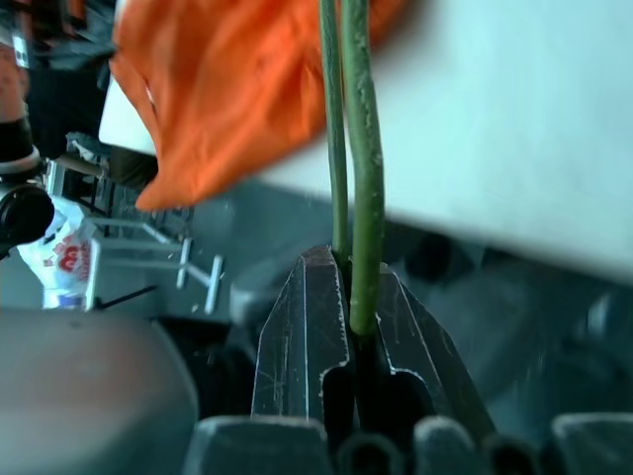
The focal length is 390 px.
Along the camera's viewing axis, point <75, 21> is 11.1in out.
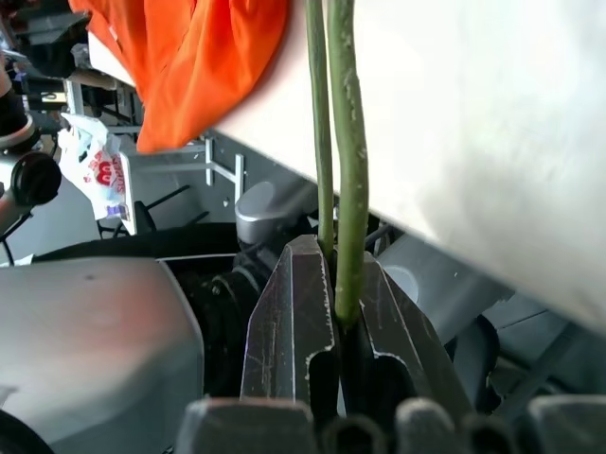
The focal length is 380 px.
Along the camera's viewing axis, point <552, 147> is 3.8in out.
